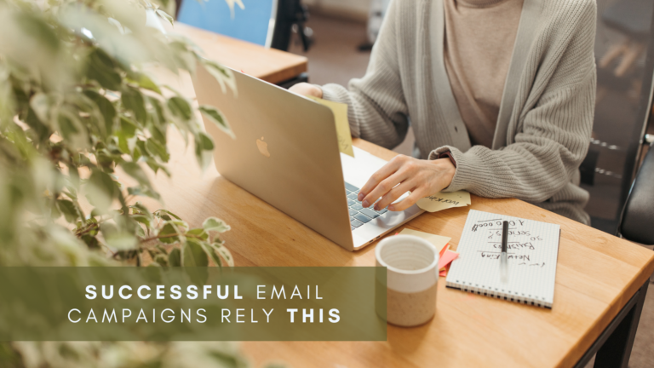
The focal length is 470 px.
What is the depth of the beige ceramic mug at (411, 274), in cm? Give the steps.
Edge pixels: (407, 235), (407, 326)
Real span across the line of sight ≈ 11.7 cm
Span in the image = 326 − 235 = 91 px
Distance from the camera = focal length × real span ÷ span in the image = 470 × 11.7 ÷ 91 = 60.4 cm
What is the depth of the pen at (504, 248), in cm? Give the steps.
Edge pixels: (504, 220), (504, 283)
Real span across the line of sight ≈ 9.6 cm
Span in the image = 283 − 220 = 63 px
Distance from the camera = focal length × real span ÷ span in the image = 470 × 9.6 ÷ 63 = 71.6 cm
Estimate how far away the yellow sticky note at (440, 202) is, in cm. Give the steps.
Edge pixels: (417, 204), (470, 194)
Real span across the line of sight ≈ 10.0 cm
Span in the image = √((470 − 417)² + (204 − 194)²) = 54 px
Distance from the camera = focal length × real span ÷ span in the image = 470 × 10.0 ÷ 54 = 87.0 cm
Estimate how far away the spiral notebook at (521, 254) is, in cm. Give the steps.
Edge pixels: (456, 248), (555, 267)
Real span across the line of sight ≈ 15.3 cm
Span in the image = √((555 − 456)² + (267 − 248)²) = 101 px
Distance from the camera = focal length × real span ÷ span in the image = 470 × 15.3 ÷ 101 = 71.2 cm
